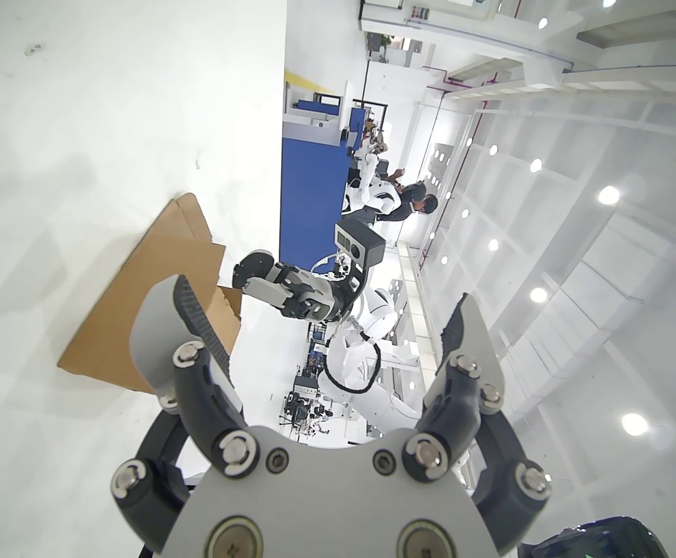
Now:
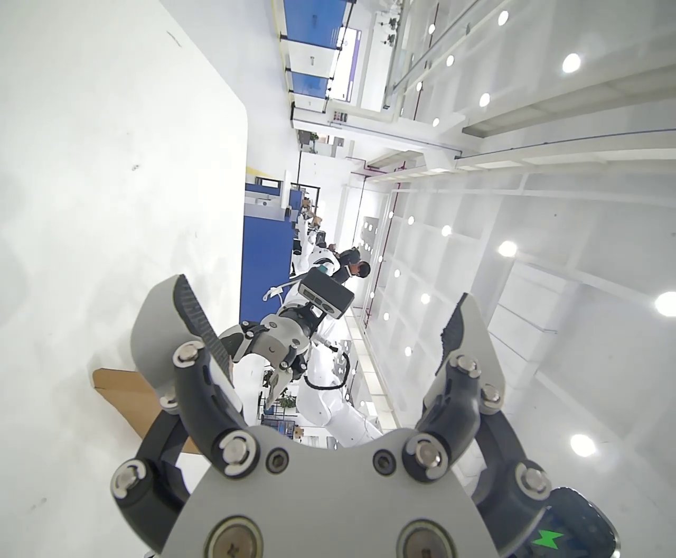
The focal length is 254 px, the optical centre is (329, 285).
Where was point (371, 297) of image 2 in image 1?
[431, 238]
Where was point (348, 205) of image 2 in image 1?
[417, 128]
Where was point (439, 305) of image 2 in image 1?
[509, 254]
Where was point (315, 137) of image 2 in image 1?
[386, 41]
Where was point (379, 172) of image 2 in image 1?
[463, 86]
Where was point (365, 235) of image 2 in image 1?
[434, 167]
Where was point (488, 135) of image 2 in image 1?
[610, 44]
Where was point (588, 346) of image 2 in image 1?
[675, 326]
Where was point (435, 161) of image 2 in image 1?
[537, 74]
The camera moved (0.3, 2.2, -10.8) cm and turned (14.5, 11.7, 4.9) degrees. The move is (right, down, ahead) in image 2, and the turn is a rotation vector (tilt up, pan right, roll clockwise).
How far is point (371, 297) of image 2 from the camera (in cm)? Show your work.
In image 1: (431, 238)
Lens distortion: small
With the camera's turn undone = (431, 238) rotated by (-14.5, -11.7, -4.9) degrees = (372, 298)
Shift in x = 372 - 371 = 1 px, too small to triangulate
Estimated depth ≈ 762.2 cm
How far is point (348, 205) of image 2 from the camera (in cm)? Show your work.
In image 1: (417, 128)
Lens distortion: small
With the camera's turn undone = (417, 128) rotated by (-14.5, -11.7, -4.9) degrees = (347, 207)
Shift in y = 207 - 205 = 2 px, too small to triangulate
Estimated depth ≈ 702.0 cm
